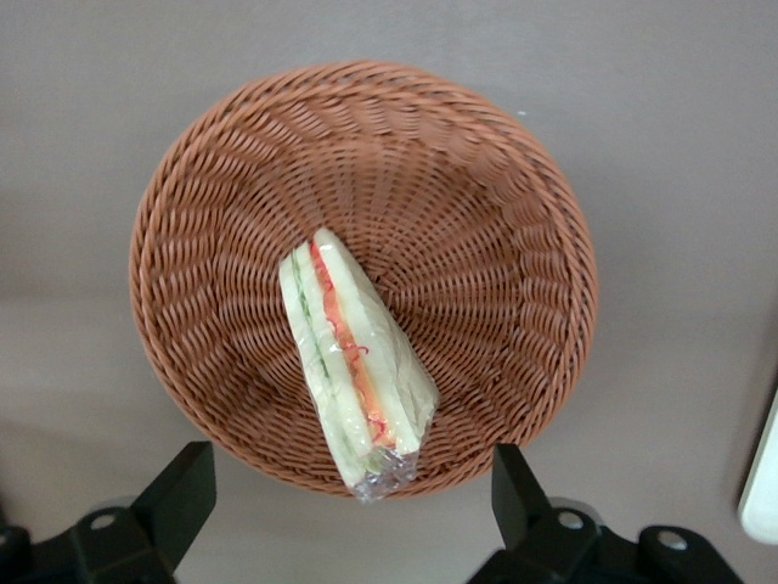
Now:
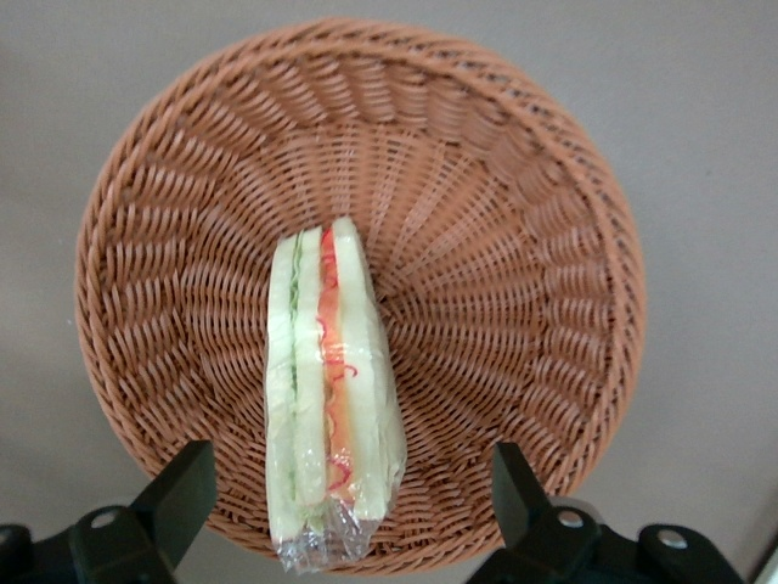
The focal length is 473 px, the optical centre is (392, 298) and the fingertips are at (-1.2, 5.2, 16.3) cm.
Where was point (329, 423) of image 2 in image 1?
[359, 394]
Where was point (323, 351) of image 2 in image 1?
[339, 341]
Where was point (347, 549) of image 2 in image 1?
[397, 477]
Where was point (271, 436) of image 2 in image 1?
[322, 416]
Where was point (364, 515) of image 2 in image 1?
[404, 451]
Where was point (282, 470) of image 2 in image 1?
[337, 438]
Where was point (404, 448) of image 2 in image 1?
[432, 388]
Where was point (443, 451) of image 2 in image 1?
[471, 379]
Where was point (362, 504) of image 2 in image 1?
[401, 444]
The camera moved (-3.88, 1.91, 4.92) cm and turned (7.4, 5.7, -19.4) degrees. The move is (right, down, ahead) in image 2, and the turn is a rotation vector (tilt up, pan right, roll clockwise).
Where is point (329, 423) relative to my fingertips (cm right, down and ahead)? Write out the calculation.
In image 1: (359, 394)
Lens distortion: small
Corrected for the turn = (359, 394) rotated by (-7.4, -5.7, 19.4) degrees = (268, 435)
Disparity in x = 268 - 329 = -61 px
Pixels from centre = 268 - 392 = -124 px
Depth = (focal length × move right - pixels from centre × move ahead) / disparity = (473 × (-3.88) - (-124) × 4.92) / (-61) = (-1835.24 - (-610.08)) / (-61) = -1225.16 / (-61) = 20.1 cm
Right of the camera = (x - centre x) × depth / focal length = (329 - 392) × 20.1 / 473 = -2.7 cm
Down from the camera = (y - centre y) × depth / focal length = (423 - 298) × 20.1 / 473 = 5.3 cm
Offset = (right, down, depth) - fingertips = (-2.7, 5.3, 20.1) - (-1.2, 5.2, 16.3) = (-1.5, 0.1, 3.8) cm
Between the fingers? no
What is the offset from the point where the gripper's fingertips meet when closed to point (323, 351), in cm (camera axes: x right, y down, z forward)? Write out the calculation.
In image 1: (339, 341)
Lens distortion: small
Corrected for the turn = (339, 341) rotated by (-7.4, -5.7, 19.4) degrees = (268, 375)
Disparity in x = 268 - 323 = -55 px
Pixels from centre = 268 - 392 = -124 px
Depth = (focal length × move right - pixels from centre × move ahead) / disparity = (473 × (-3.88) - (-124) × 4.92) / (-55) = (-1835.24 - (-610.08)) / (-55) = -1225.16 / (-55) = 22.3 cm
Right of the camera = (x - centre x) × depth / focal length = (323 - 392) × 22.3 / 473 = -3.3 cm
Down from the camera = (y - centre y) × depth / focal length = (351 - 298) × 22.3 / 473 = 2.5 cm
Offset = (right, down, depth) - fingertips = (-3.3, 2.5, 22.3) - (-1.2, 5.2, 16.3) = (-2.1, -2.7, 6.0) cm
Between the fingers? no
